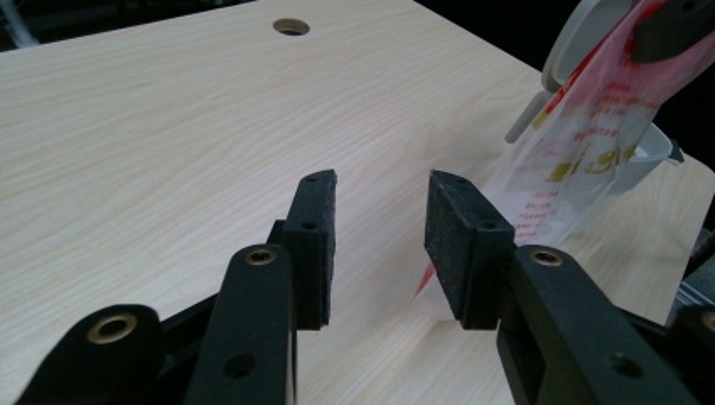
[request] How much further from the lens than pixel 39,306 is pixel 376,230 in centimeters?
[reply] Around 8.1 cm, I think.
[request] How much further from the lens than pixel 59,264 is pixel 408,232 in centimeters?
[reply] Around 6.8 cm, I think.
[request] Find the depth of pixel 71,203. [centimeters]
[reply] The camera is 26.6 cm from pixel 71,203.
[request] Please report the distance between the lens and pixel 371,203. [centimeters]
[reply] Roughly 31.8 cm.
